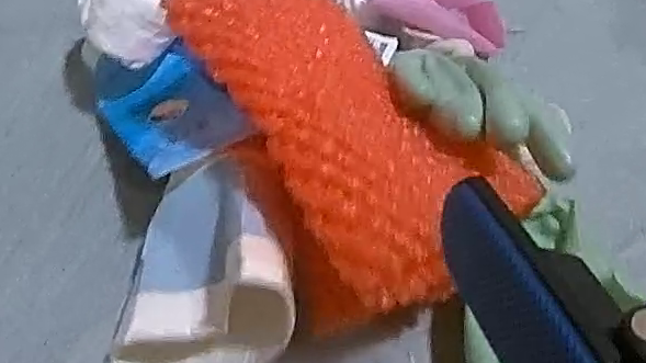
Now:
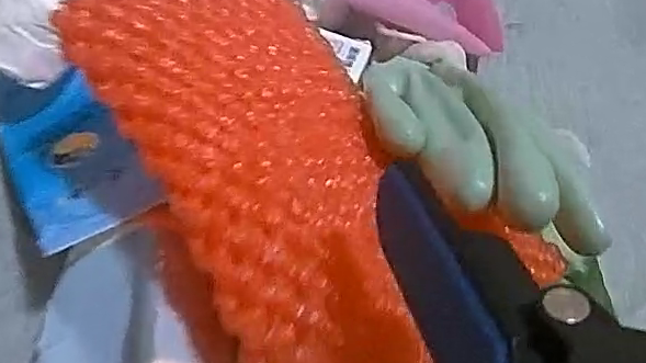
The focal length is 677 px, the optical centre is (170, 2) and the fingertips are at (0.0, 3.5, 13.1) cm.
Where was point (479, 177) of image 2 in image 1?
[470, 114]
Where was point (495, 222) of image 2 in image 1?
[486, 149]
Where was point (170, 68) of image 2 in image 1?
[252, 35]
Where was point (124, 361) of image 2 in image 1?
[213, 258]
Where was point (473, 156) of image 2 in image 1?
[467, 102]
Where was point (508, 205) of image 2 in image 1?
[492, 134]
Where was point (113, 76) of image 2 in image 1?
[211, 40]
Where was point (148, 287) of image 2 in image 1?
[233, 196]
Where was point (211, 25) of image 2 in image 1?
[279, 10]
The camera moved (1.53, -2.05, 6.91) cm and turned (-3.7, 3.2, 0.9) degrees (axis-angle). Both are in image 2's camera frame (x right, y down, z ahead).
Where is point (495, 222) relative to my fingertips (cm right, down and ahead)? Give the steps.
In image 1: (486, 149)
Lens distortion: too large to triangulate
Depth by eye ≈ 14.8 cm
Right of the camera ≈ 8.1 cm
Down from the camera ≈ 5.5 cm
From the fingertips = (right, down, depth) - fingertips = (8.1, 5.5, 14.8) - (0.0, 3.5, 13.1) = (8.1, 2.0, 1.7) cm
Is that point where the fingertips would close? no
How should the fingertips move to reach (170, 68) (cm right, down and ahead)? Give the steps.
In image 1: (252, 35)
Lens distortion: small
Corrected for the turn = (252, 35) rotated by (3.7, -3.2, -0.9) degrees = (214, -10)
Disparity in y = -10 - 68 = -78 px
Pixels from centre = -10 - 2 = -12 px
Depth = (focal length * move down - pixels from centre * move ahead) / disparity = (677 * (-2.05) - (-12) * 6.91) / (-78) = (-1387.85 - (-82.92)) / (-78) = -1304.93 / (-78) = 16.7 cm
Right of the camera = (x - centre x) * depth / focal length = (170 - 170) * 16.7 / 677 = 0.0 cm
Down from the camera = (y - centre y) * depth / focal length = (68 - 2) * 16.7 / 677 = 1.6 cm
From the fingertips = (right, down, depth) - fingertips = (0.0, 1.6, 16.7) - (0.0, 3.5, 13.1) = (0.0, -1.9, 3.6) cm
Is that point where the fingertips would close? no
